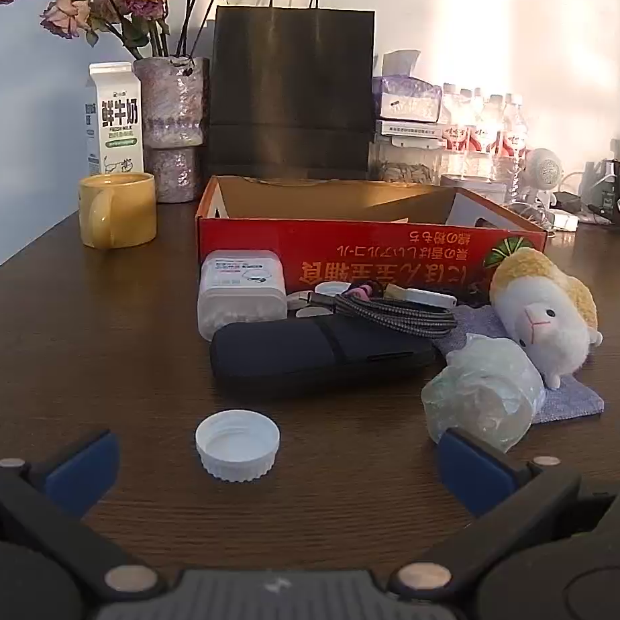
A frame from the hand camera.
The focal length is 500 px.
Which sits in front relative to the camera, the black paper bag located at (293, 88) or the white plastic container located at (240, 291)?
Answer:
white plastic container
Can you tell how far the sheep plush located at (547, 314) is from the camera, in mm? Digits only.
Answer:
286
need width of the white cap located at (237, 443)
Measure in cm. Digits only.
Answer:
4.0
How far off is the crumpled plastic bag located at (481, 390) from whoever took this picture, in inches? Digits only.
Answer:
8.8
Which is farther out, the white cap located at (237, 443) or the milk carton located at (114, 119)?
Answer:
milk carton
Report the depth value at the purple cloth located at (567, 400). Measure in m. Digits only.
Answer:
0.286
